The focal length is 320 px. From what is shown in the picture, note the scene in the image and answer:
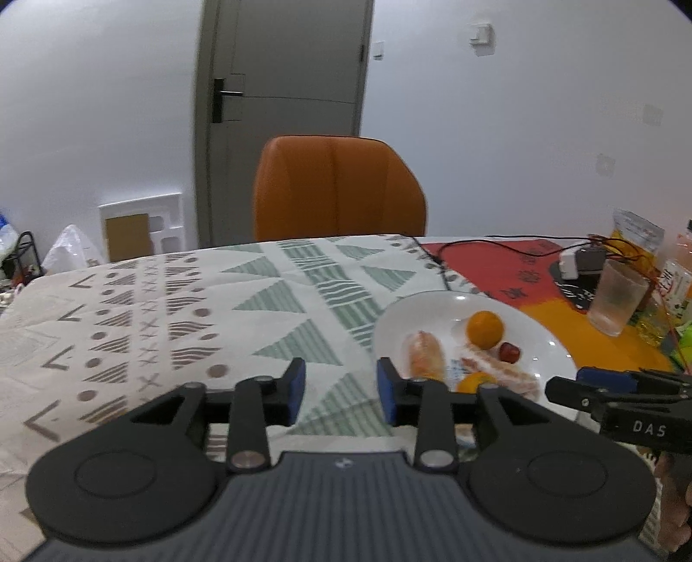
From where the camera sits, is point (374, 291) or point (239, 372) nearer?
point (239, 372)

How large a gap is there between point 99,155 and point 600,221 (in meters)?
1.981

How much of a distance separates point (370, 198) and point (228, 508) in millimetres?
839

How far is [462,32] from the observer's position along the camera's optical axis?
2.761ft

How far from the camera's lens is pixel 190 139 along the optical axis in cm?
132.3

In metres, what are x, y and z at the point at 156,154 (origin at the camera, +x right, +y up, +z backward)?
(-0.913, 0.654, -1.282)

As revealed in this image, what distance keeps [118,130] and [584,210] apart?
186.6cm

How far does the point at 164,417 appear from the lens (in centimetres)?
7.7

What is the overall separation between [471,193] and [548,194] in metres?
0.323

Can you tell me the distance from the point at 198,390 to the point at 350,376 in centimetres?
19.9

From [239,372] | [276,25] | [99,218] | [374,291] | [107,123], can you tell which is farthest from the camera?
[99,218]

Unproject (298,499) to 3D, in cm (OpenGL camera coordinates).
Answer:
(-0.8, -3.7, -4.8)

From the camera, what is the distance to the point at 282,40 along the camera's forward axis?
1.235 metres

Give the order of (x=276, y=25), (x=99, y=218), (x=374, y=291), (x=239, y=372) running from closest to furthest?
(x=239, y=372)
(x=374, y=291)
(x=276, y=25)
(x=99, y=218)

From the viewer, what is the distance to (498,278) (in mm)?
499

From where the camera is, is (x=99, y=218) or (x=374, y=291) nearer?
(x=374, y=291)

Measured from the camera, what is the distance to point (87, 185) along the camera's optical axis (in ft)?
3.840

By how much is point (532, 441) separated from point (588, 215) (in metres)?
0.863

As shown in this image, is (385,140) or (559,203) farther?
(385,140)

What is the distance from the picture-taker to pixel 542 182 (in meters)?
0.762

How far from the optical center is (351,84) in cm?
150.0

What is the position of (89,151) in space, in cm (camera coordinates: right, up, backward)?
(-124.3, 67.3, -109.8)

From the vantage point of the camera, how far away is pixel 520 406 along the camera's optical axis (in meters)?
0.078
